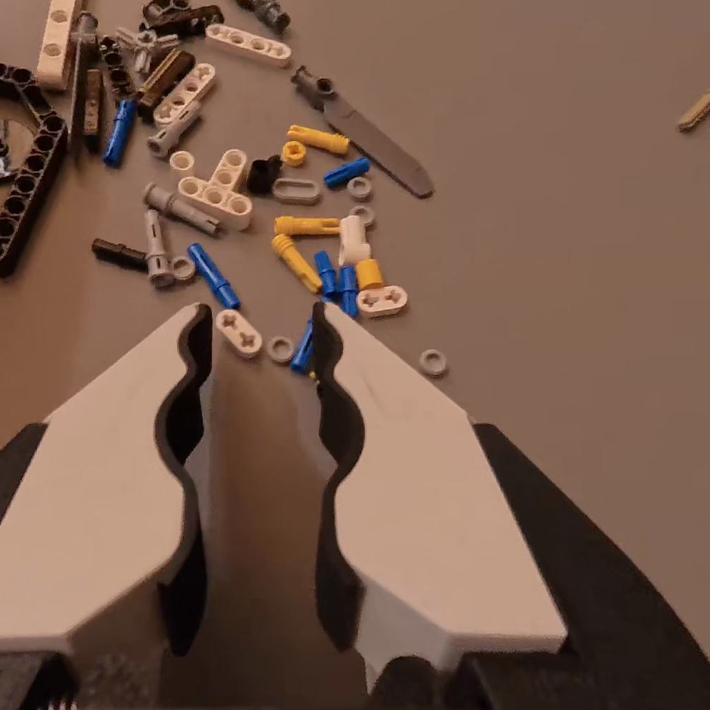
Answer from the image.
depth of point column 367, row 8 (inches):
9.1
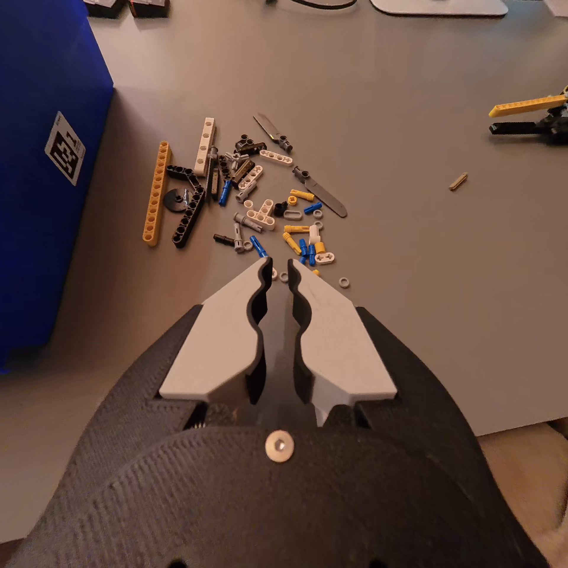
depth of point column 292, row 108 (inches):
10.0
